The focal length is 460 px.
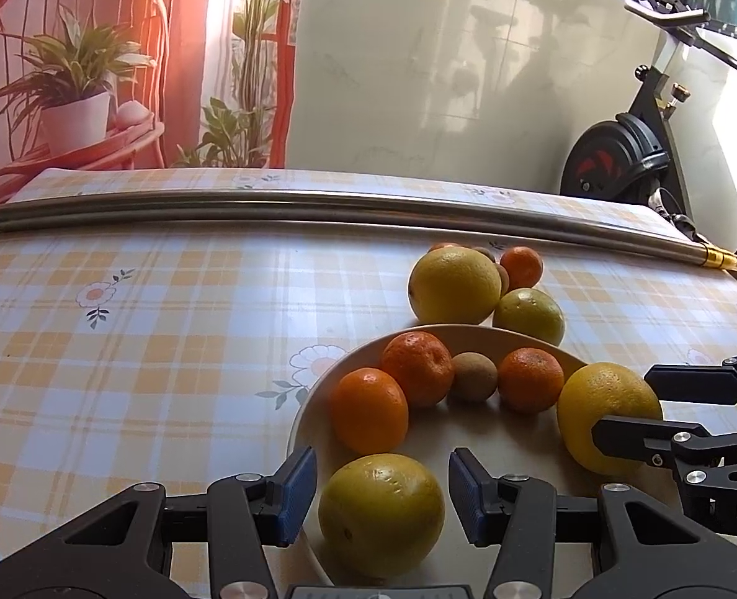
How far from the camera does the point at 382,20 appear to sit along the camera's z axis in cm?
123.8

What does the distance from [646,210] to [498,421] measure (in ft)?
1.953

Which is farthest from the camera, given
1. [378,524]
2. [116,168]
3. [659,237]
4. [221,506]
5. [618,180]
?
[618,180]

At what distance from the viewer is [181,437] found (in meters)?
0.209

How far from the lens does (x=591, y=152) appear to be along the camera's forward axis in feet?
4.348

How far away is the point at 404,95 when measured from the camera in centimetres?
138.9

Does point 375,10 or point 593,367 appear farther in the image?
point 375,10

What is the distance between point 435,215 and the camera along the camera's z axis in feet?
1.367

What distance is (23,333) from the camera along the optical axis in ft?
0.813

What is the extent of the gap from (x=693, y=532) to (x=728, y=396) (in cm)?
15.3

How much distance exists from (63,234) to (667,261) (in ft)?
2.119

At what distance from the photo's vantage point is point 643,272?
43.7 cm

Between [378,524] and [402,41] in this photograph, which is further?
[402,41]

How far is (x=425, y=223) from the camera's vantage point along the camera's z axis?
41.7 cm

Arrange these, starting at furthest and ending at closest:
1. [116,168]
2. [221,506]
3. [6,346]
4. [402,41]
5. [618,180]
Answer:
1. [402,41]
2. [618,180]
3. [116,168]
4. [6,346]
5. [221,506]

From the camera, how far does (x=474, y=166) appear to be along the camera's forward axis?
1.568 m

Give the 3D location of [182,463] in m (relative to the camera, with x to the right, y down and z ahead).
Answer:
(-0.088, 0.075, 0.197)

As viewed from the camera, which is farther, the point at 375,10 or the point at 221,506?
the point at 375,10

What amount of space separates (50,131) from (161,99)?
262 millimetres

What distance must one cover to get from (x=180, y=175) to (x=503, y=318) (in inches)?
15.51

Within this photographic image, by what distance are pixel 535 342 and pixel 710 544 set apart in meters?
0.211

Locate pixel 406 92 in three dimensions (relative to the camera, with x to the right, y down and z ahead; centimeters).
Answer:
(11.5, -66.8, 138.5)

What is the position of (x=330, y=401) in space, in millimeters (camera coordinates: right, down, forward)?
(-17, 45, 204)
